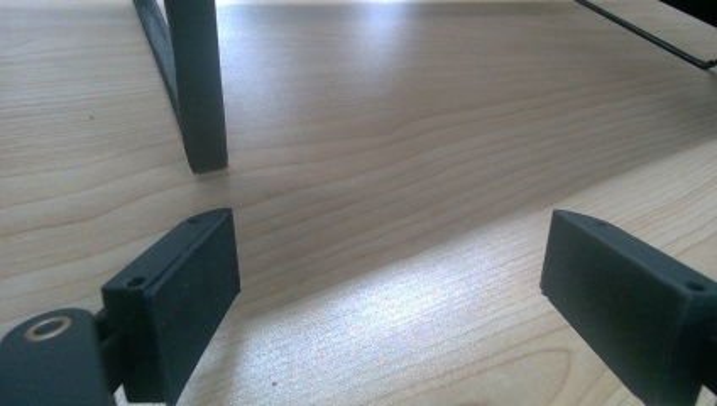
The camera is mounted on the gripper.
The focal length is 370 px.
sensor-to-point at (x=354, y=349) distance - 11 centimeters
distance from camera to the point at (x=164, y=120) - 17 centimeters
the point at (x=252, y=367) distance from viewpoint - 11 centimeters
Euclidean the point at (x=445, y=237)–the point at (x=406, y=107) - 9 centimeters
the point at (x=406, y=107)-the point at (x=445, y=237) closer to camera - The point at (x=445, y=237)
